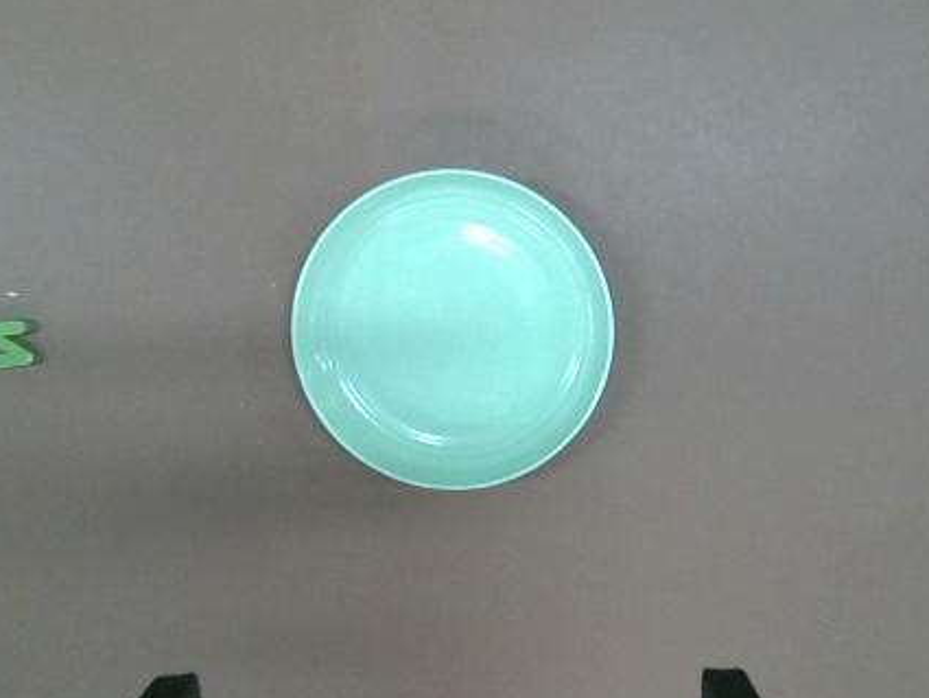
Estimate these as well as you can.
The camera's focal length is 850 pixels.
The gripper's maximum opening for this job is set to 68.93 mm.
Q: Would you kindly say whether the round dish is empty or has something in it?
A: The round dish is empty.
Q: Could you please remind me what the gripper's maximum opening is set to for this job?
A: The gripper's maximum opening is set to 68.93 mm.
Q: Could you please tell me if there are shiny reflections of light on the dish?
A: Yes, there are bright reflections on the dish.
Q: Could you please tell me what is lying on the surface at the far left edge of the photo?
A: A green, letter-like piece is lying on the surface there, partly cut off by the photo's edge.
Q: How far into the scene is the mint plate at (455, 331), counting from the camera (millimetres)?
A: about 540 mm
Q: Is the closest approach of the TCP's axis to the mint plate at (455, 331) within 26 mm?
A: no
